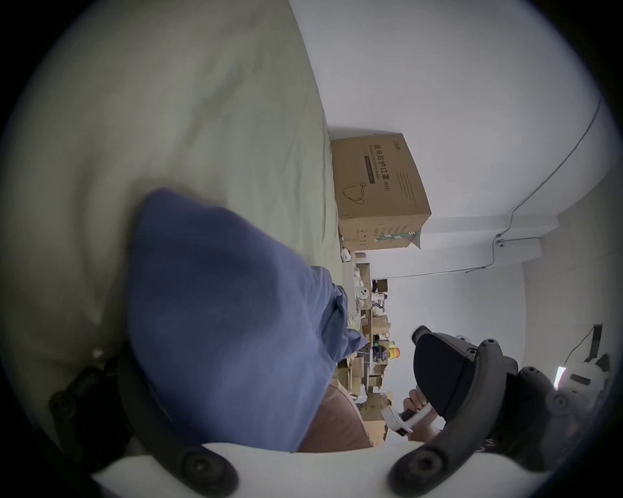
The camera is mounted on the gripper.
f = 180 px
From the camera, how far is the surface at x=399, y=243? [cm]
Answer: Approximately 119.5 centimeters.
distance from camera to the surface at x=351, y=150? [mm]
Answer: Approximately 1015 millimeters.
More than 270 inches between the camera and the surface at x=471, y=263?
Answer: No.
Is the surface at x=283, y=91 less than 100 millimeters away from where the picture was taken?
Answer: No.
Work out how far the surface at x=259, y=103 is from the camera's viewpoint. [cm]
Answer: Approximately 14.2 centimeters.
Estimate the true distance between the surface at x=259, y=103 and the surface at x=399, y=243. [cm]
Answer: Approximately 125.0 centimeters.
